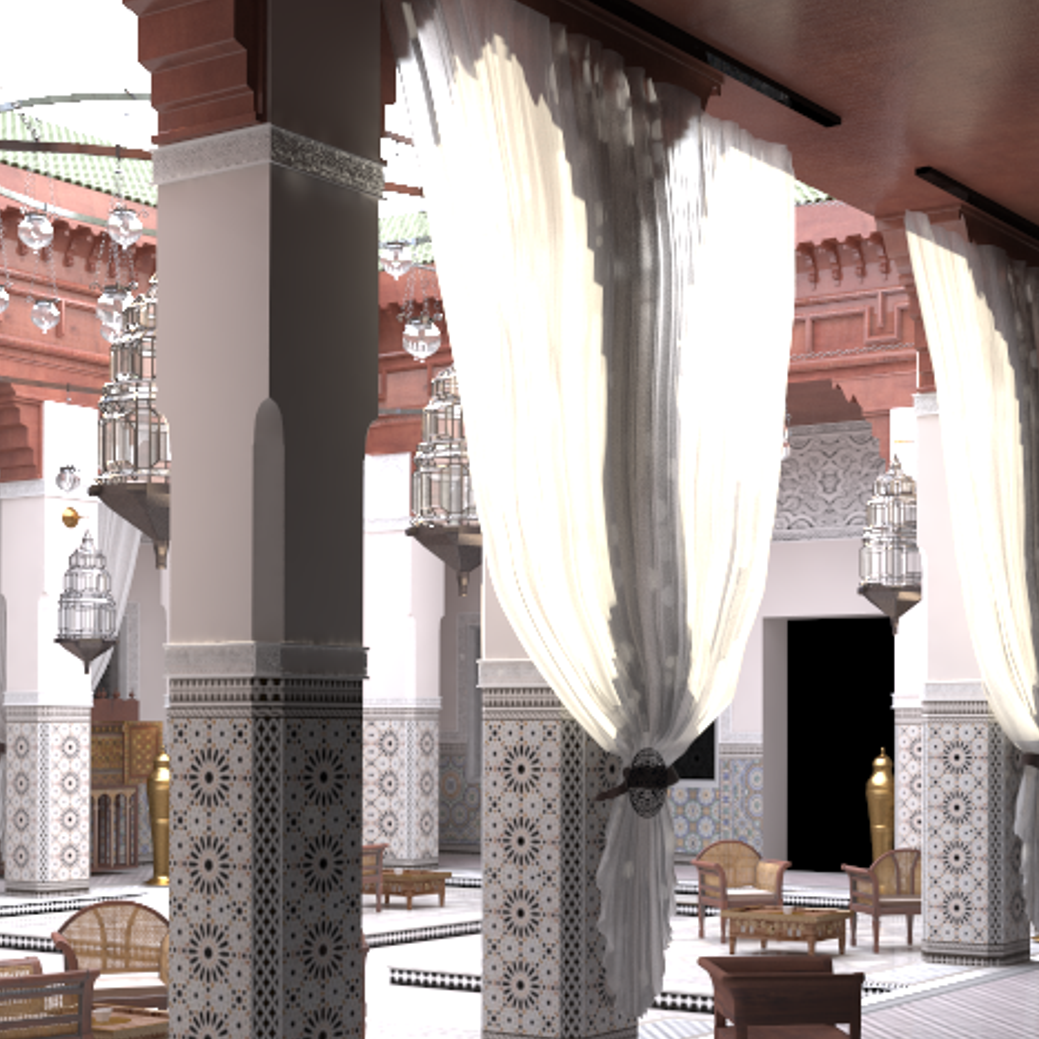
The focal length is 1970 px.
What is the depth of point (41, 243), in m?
5.61
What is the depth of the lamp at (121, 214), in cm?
464.8
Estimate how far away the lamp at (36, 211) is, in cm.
468.7
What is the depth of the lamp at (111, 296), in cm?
585.6
